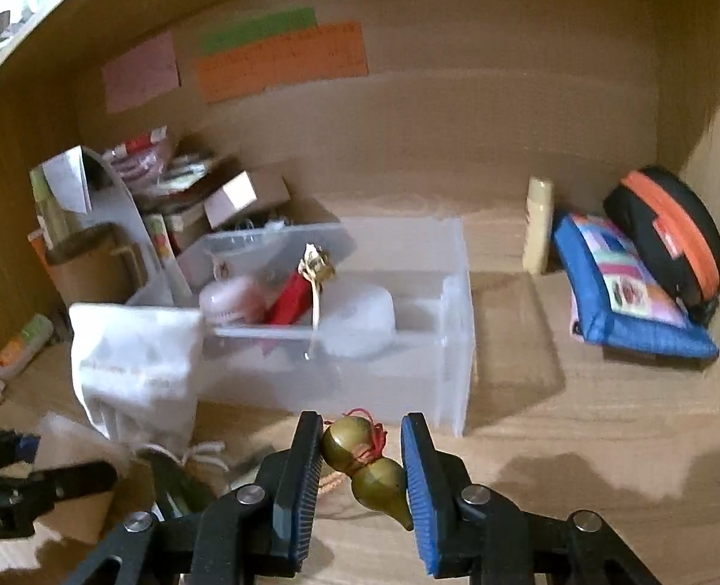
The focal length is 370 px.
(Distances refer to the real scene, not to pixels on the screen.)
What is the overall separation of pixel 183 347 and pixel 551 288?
1.088 feet

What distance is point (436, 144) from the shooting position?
36.9cm

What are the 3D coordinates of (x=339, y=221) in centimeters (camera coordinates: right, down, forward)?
(-2.5, -8.5, 44.2)

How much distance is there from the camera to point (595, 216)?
1.080 feet

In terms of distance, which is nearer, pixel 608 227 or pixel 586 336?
pixel 586 336

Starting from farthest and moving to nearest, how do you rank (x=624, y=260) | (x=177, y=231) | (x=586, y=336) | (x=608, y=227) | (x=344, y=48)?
(x=177, y=231)
(x=344, y=48)
(x=608, y=227)
(x=624, y=260)
(x=586, y=336)

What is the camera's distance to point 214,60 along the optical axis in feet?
1.192

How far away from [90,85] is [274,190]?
38.5 cm

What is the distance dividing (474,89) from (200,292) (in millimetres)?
335

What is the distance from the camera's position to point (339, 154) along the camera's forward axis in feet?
1.316

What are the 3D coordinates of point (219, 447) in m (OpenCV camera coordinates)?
(-0.095, 0.102, 0.221)

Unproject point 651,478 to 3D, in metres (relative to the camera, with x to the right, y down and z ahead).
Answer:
(0.180, 0.107, 0.153)

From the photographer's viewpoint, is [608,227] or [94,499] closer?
[94,499]

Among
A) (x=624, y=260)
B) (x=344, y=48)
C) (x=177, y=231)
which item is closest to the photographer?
(x=624, y=260)

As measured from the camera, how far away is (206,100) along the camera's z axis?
394 millimetres

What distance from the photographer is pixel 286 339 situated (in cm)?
20.0

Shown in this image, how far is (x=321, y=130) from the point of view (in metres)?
0.391

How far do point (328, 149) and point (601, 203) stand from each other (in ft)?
1.022

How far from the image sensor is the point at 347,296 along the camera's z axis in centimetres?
30.1

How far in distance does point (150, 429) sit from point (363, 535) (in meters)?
0.144

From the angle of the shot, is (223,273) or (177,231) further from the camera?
(177,231)

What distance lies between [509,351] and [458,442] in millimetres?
98

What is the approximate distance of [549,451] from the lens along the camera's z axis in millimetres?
190
